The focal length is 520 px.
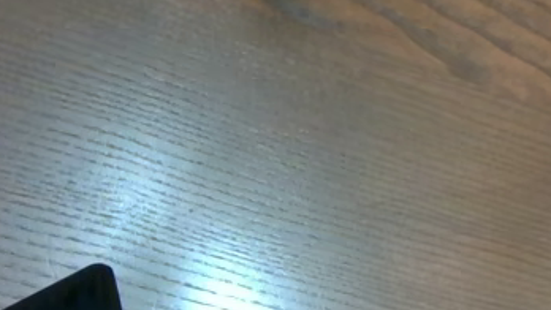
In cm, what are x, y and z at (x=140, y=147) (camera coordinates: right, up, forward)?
(-5.9, 0.4, 24.6)

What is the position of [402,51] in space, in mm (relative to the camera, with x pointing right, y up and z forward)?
(60, 49, 234)

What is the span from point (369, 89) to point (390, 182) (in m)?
0.05

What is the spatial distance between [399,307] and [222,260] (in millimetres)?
96

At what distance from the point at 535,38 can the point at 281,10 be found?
125 mm

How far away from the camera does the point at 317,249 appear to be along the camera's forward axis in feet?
0.86

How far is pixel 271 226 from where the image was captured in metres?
0.26

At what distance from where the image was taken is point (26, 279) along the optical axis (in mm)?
263

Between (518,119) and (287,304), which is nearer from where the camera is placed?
(518,119)

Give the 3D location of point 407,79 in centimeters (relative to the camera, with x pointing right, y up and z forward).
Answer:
(6.3, 3.6, 23.8)

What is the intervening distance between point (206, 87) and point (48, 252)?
0.10m

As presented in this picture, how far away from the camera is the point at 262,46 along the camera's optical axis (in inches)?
9.21

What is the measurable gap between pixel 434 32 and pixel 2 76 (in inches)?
7.50

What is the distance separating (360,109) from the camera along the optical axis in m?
0.24

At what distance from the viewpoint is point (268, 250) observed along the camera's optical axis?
0.26 metres

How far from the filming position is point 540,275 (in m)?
0.27

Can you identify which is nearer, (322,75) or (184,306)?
(322,75)

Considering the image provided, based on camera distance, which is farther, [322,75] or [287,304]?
[287,304]

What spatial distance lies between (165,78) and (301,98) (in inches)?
2.40

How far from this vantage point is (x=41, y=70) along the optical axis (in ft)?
0.78

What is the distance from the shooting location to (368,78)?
23.8 cm
